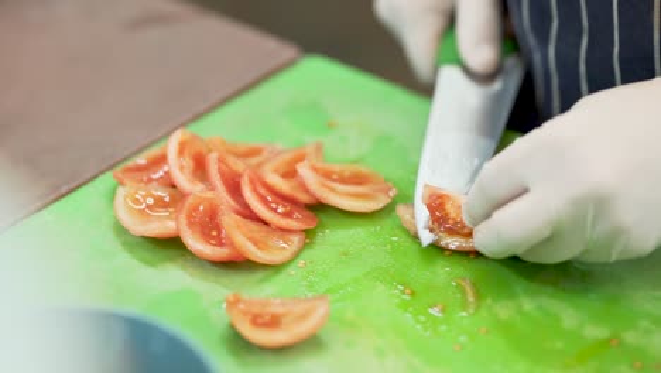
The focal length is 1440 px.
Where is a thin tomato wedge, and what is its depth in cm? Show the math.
Pixel: (277, 318)
Edge pixels: (230, 318), (326, 318)
Span in the image = 326 - 230 = 96 px
Physical span ≈ 5.4 cm
Distance = focal length · physical span / span in the image = 1440 · 5.4 / 96 = 81.0 cm
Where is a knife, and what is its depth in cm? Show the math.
Pixel: (462, 125)
Edge pixels: (420, 240), (507, 40)
Span in the image = √((507 - 420)² + (240 - 40)²) = 218 px
Physical span ≈ 14.2 cm
Distance = focal length · physical span / span in the image = 1440 · 14.2 / 218 = 93.8 cm
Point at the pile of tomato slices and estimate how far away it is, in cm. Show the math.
Pixel: (237, 197)
Edge pixels: (116, 197), (396, 191)
Span in the image = √((396 - 116)² + (197 - 191)²) = 280 px
Physical span ≈ 17.2 cm
Distance = focal length · physical span / span in the image = 1440 · 17.2 / 280 = 88.5 cm
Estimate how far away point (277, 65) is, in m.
1.059
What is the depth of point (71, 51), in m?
1.081
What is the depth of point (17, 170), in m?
0.949
